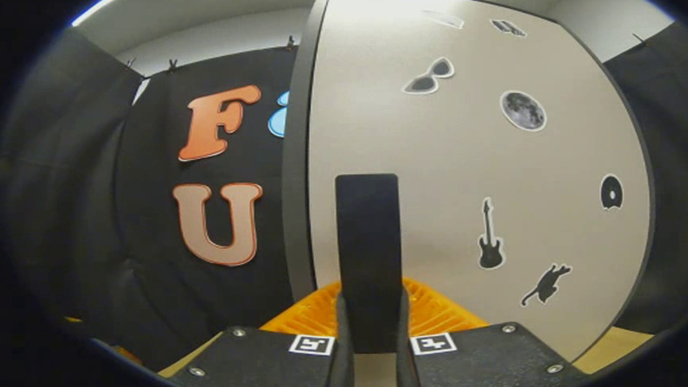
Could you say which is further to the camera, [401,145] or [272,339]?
[401,145]

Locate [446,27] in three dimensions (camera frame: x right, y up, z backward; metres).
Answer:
(0.093, 0.178, -0.178)

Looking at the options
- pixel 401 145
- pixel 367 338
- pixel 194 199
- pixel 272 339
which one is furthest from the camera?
pixel 194 199

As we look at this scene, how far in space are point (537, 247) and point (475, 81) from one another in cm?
15.8

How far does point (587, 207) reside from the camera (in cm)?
14.4

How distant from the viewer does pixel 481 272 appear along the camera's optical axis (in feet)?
0.492

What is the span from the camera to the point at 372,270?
0.121 meters

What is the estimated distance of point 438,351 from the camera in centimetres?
6.4

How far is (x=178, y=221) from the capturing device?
0.449m

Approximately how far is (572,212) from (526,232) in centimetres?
5.7

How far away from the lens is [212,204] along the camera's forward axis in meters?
0.480

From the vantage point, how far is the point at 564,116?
0.507ft

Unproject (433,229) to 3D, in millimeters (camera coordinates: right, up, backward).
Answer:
(57, -27, -156)

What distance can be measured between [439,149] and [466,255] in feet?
0.278

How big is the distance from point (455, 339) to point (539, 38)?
31.8cm

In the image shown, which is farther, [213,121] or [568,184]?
[213,121]

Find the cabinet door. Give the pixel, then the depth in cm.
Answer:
(481, 152), 16.0 cm

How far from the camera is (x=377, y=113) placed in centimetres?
16.8
